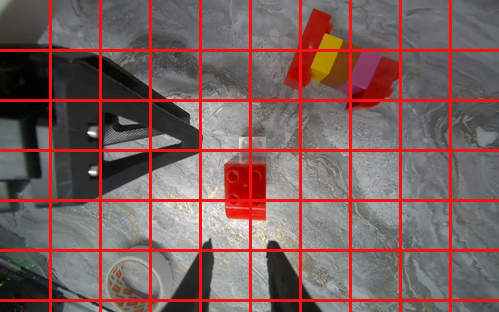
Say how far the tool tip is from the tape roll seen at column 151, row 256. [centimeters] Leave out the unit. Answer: 21.3
